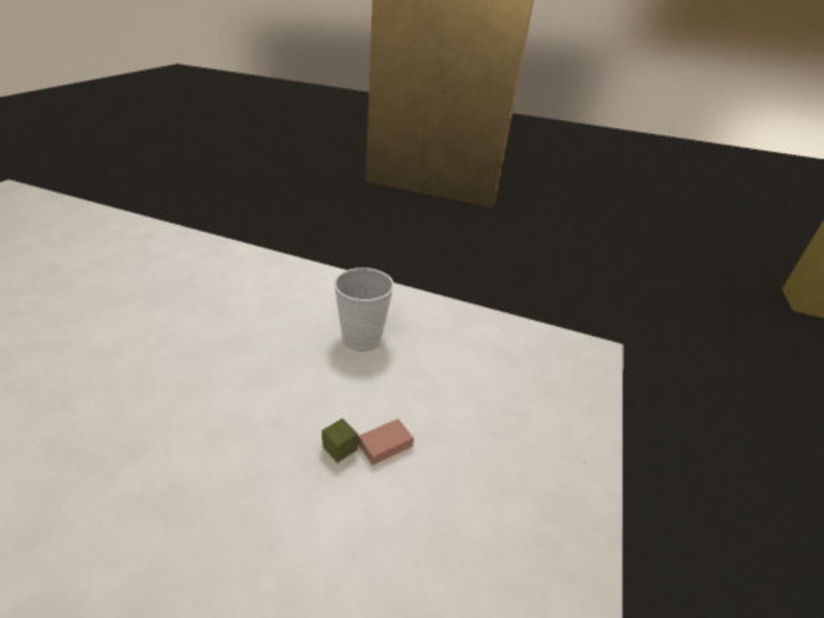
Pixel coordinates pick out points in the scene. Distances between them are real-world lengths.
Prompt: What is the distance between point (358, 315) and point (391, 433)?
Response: 18 cm.

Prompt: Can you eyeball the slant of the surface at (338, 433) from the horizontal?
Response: 1 deg.

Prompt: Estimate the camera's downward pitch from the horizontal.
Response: 35 deg.

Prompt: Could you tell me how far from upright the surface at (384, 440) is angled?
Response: 90 deg.

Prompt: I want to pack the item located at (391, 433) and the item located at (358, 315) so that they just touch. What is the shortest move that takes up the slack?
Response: 15 cm.

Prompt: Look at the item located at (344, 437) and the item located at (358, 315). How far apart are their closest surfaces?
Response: 16 cm.

